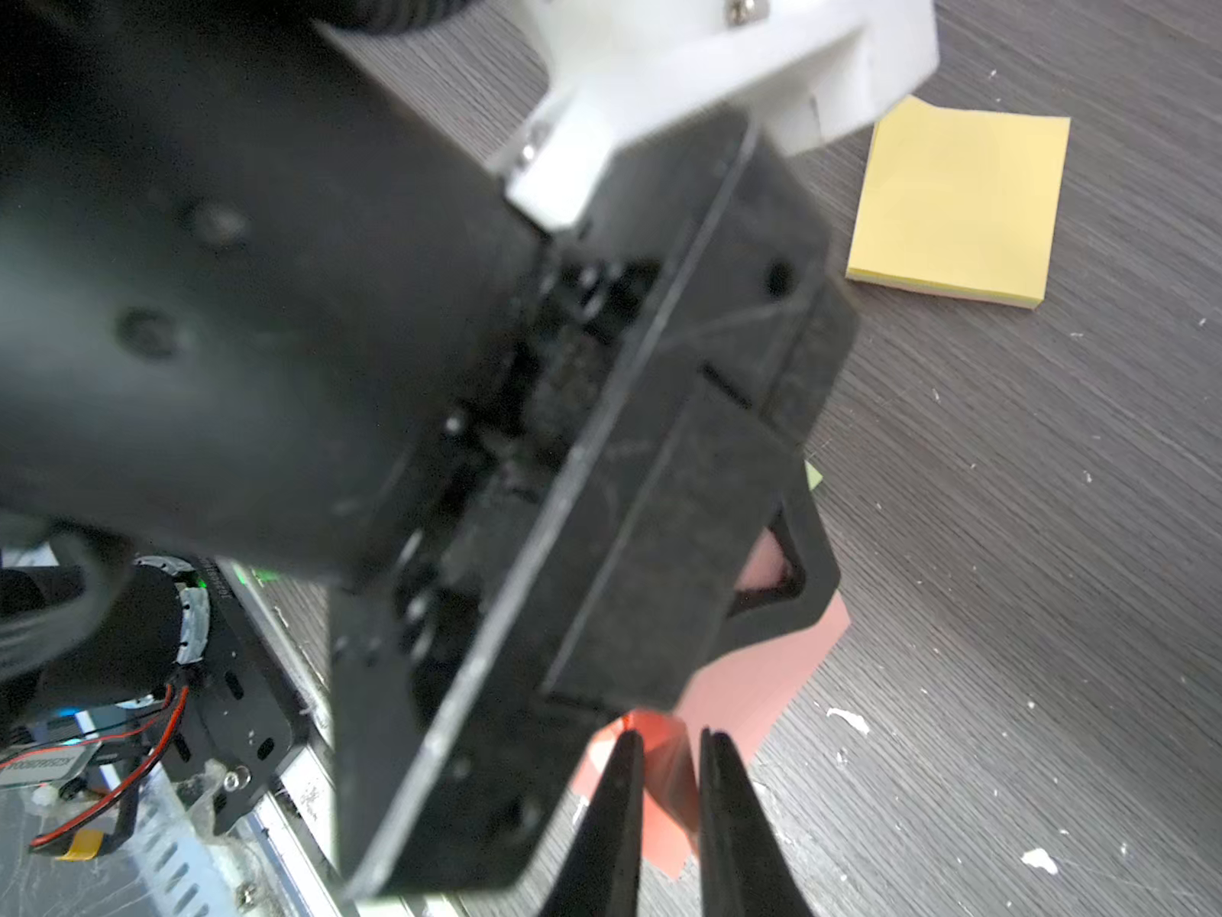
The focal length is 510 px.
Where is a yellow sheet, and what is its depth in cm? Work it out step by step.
Pixel: (961, 189)
Opposite edges: (863, 185), (1055, 214)
Apparent size = sqrt((1055 - 863)**2 + (214 - 185)**2) = 194 px
Physical size ~ 7.5 cm
Distance = focal length * physical size / apparent size = 510 * 7.5 / 194 = 19.7 cm
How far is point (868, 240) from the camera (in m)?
0.21
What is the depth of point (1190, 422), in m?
0.19
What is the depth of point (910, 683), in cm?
19.9
